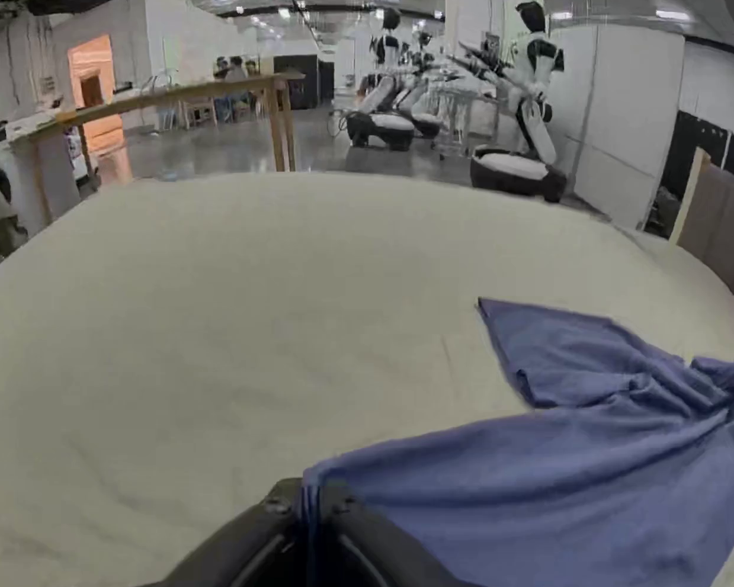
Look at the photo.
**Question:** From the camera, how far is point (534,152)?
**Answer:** around 225.2 cm

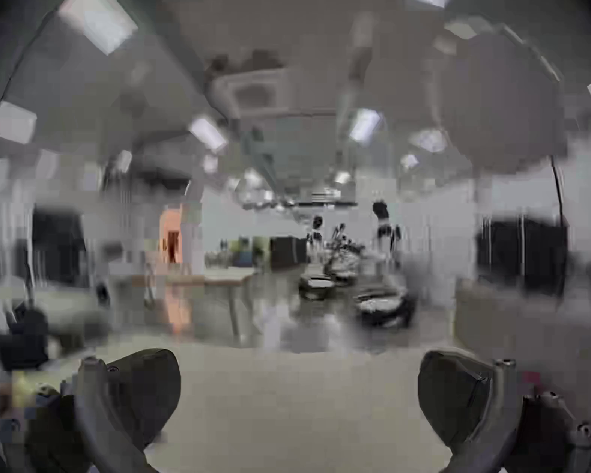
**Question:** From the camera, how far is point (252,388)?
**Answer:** around 73.5 cm

